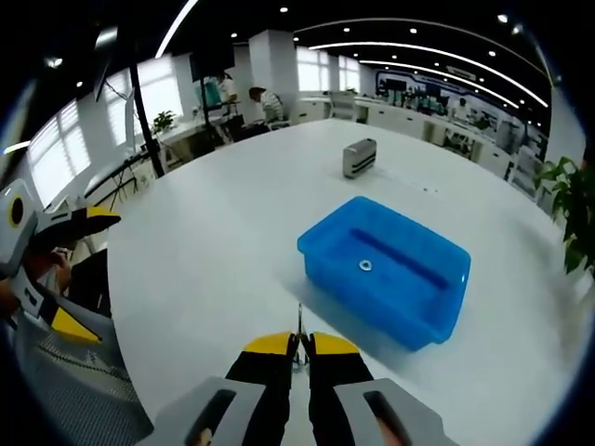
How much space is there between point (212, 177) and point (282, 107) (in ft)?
6.522

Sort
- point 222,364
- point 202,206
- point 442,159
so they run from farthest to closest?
1. point 442,159
2. point 202,206
3. point 222,364

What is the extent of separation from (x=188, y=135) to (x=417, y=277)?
2.132 m

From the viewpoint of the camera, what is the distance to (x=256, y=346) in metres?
0.081

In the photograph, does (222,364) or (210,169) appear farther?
(210,169)

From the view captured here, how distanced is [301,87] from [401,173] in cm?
531.6

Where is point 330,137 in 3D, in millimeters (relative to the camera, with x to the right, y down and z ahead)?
(113, -375, 659)

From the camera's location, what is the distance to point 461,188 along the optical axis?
1.251ft

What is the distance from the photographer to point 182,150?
227.5cm

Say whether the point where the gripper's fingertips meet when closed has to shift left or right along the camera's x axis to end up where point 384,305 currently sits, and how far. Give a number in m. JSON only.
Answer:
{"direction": "right", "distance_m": 0.064}

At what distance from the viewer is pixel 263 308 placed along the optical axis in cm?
19.6

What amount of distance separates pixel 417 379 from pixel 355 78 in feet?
23.272

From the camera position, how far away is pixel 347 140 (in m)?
0.622

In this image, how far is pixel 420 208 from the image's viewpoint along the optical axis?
31.4cm

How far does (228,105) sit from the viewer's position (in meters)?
1.375

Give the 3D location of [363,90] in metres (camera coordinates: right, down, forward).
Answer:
(2.061, -4.755, 4.802)

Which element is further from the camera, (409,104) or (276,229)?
(409,104)

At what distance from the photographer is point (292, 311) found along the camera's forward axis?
0.631 ft

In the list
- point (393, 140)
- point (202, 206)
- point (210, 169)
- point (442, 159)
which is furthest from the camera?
point (393, 140)

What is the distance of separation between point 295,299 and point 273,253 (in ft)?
0.244

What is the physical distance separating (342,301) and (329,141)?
22.87 inches

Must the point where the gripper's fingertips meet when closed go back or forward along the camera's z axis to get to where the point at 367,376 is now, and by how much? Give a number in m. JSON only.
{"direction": "back", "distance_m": 0.069}

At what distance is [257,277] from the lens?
8.89 inches

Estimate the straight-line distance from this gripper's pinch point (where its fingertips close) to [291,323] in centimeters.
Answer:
6.3

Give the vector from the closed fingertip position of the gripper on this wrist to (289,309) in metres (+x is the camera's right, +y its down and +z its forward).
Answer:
(-0.015, 0.013, 0.069)

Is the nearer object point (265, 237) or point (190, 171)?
point (265, 237)

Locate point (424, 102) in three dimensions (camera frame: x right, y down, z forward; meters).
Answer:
(3.145, -3.421, 3.346)
